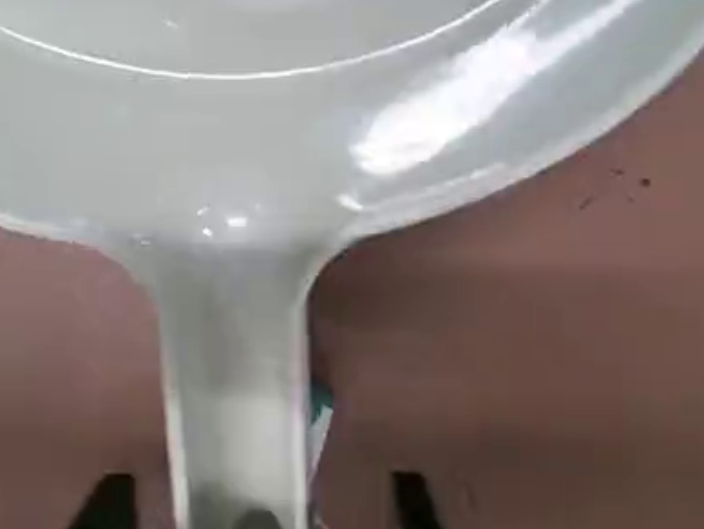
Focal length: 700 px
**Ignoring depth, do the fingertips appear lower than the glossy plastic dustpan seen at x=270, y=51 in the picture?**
Yes.

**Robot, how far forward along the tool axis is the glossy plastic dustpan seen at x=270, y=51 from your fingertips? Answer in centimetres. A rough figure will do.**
3cm.

